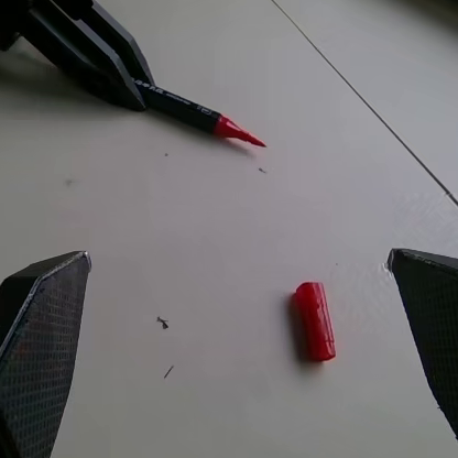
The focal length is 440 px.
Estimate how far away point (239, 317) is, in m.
0.174
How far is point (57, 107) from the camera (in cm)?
22.6
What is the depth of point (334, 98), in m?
0.271
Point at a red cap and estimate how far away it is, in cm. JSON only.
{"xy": [313, 322], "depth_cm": 17.6}
